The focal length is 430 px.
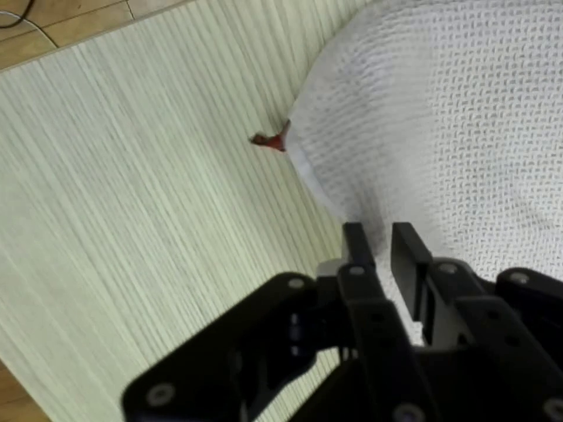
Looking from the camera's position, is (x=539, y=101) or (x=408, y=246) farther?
(x=539, y=101)

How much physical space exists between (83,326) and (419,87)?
0.274 meters

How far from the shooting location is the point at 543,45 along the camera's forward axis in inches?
8.47

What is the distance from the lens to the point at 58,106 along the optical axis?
0.249 metres

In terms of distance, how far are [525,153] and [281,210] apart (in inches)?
5.85

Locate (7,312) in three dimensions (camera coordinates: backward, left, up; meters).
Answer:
(-0.304, 0.187, -0.069)

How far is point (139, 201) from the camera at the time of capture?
27.4cm

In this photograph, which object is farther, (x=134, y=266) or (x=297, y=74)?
(x=134, y=266)

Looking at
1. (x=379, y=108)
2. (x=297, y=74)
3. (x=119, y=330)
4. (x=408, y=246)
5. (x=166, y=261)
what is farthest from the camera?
(x=119, y=330)

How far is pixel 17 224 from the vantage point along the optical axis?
10.92 inches

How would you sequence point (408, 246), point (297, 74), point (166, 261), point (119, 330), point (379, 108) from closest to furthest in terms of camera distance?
point (408, 246) < point (379, 108) < point (297, 74) < point (166, 261) < point (119, 330)

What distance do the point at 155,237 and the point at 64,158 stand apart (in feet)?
0.233

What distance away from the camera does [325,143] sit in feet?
0.755

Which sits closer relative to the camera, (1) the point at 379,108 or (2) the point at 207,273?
(1) the point at 379,108

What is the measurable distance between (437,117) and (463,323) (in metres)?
0.168

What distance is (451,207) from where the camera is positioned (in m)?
0.253

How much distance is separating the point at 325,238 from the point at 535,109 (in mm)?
146

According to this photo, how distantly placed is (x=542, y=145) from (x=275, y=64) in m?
0.158

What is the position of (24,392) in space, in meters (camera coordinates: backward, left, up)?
(-1.279, 0.740, -0.523)

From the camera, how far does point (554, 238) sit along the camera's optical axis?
0.845 feet

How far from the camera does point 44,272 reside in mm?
292

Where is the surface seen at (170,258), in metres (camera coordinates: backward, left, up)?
(-0.291, 0.074, -0.032)

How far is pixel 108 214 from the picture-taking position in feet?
0.907
